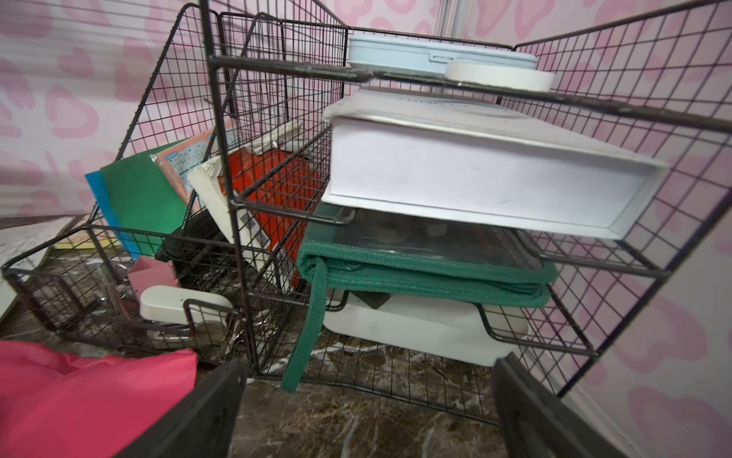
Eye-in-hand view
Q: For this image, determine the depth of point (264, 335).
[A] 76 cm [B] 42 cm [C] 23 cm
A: C
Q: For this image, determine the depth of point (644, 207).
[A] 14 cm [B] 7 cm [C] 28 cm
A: A
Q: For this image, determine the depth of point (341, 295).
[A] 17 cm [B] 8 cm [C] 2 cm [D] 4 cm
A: A
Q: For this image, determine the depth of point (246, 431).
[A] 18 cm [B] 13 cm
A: A
